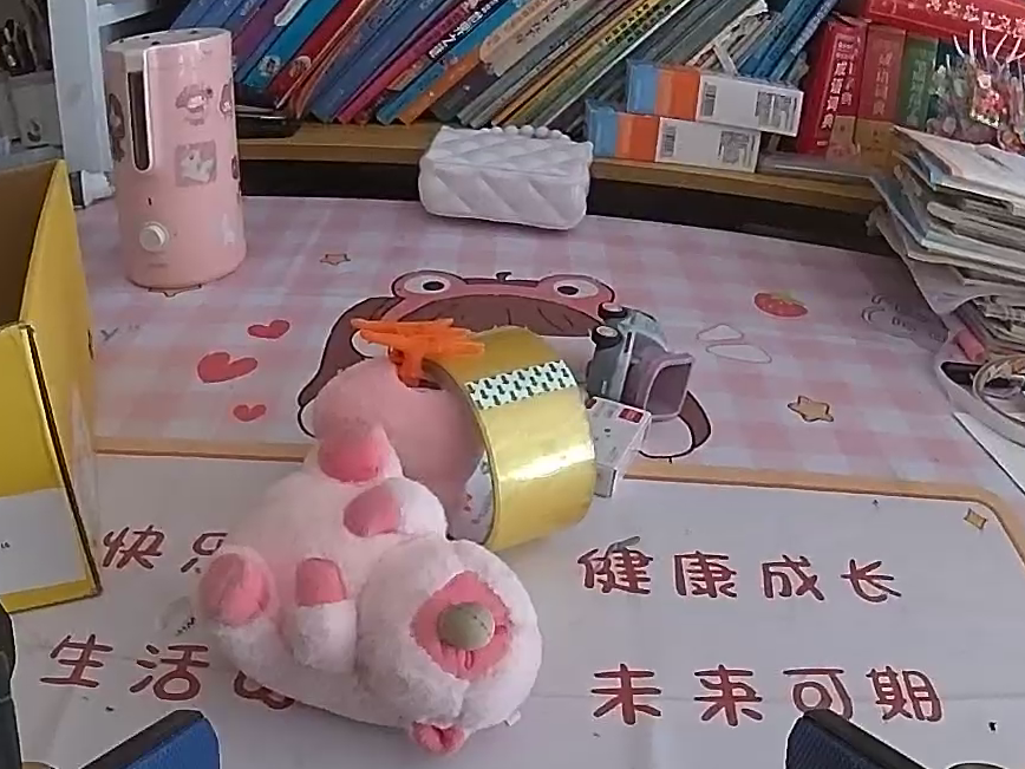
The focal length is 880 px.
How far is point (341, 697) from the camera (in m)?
0.260
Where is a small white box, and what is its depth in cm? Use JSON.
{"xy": [619, 424], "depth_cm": 40.4}
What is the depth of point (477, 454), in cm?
30.8
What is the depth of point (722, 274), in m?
0.598
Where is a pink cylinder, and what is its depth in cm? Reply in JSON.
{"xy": [165, 83], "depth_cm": 45.0}
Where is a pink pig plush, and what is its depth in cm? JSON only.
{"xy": [343, 600], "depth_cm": 24.6}
